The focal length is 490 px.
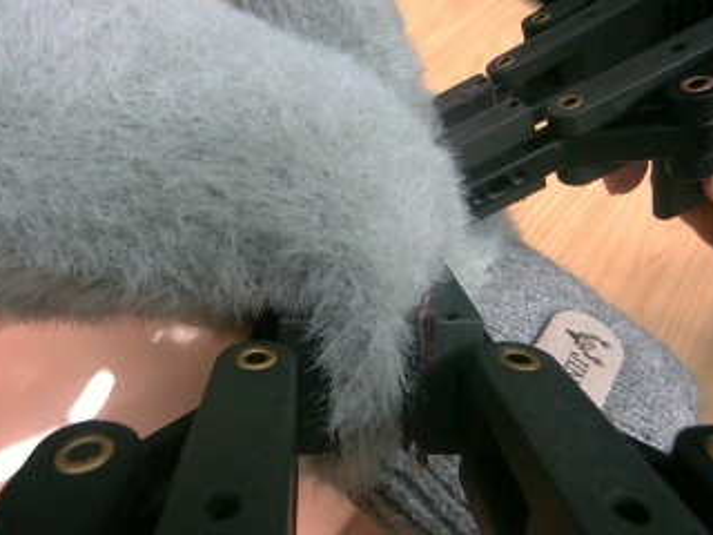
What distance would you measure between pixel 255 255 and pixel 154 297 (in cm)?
1.8

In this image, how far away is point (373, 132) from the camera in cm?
8.6

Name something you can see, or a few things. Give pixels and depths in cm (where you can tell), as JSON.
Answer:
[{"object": "small tan label", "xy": [584, 346]}, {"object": "fur", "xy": [370, 368], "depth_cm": 7.8}]

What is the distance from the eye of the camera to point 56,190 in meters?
0.068

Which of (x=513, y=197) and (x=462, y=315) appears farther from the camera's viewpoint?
(x=513, y=197)

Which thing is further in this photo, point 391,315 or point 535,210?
point 535,210

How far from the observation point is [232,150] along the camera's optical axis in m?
0.075

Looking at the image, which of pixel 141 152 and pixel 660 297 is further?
pixel 660 297

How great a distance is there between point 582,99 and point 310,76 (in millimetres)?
59

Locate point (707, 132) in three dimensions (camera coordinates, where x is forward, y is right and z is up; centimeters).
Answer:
(9.6, 6.5, 2.5)

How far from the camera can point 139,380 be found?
261mm

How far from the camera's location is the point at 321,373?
0.078 metres

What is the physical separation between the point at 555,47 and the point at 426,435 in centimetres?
11.3

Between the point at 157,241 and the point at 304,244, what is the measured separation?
0.023 m

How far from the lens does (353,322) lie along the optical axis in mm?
78

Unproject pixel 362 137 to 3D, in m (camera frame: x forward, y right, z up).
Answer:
(0.084, 0.001, 0.023)

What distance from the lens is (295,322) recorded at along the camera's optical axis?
81 mm

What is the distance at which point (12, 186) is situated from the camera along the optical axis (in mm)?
66
